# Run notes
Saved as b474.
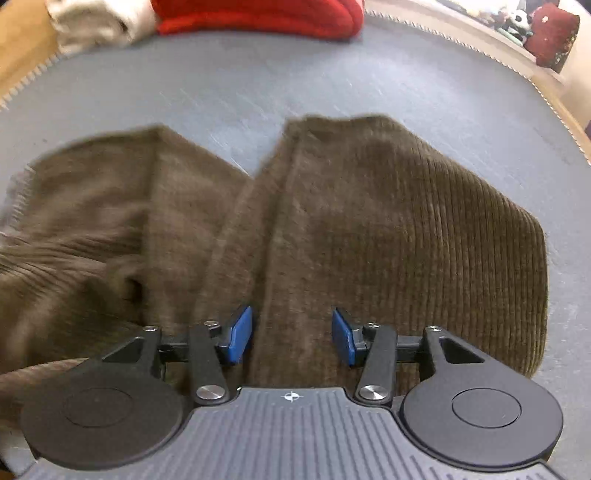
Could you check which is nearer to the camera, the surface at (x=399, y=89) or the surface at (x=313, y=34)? surface at (x=399, y=89)
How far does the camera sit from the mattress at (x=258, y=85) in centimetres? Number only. 40.7
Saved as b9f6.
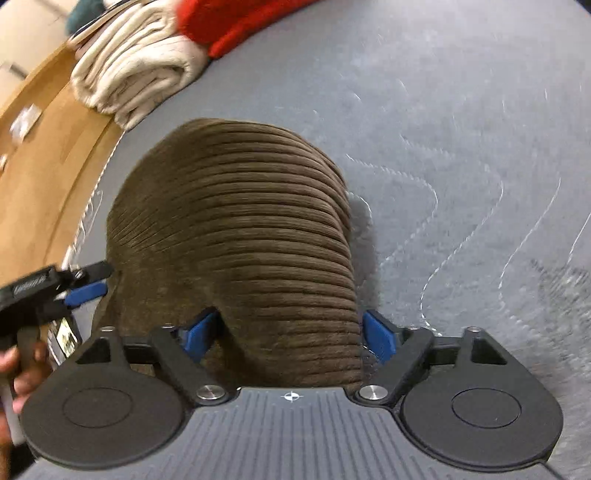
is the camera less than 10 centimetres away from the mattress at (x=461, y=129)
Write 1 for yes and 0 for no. 0
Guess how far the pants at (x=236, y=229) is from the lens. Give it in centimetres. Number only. 12.4
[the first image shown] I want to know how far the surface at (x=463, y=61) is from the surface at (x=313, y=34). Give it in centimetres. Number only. 51.3
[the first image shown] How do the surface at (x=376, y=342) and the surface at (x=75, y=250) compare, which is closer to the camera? surface at (x=376, y=342)
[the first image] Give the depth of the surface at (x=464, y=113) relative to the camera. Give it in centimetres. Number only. 42.7
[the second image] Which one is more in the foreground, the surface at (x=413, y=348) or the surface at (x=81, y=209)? surface at (x=413, y=348)
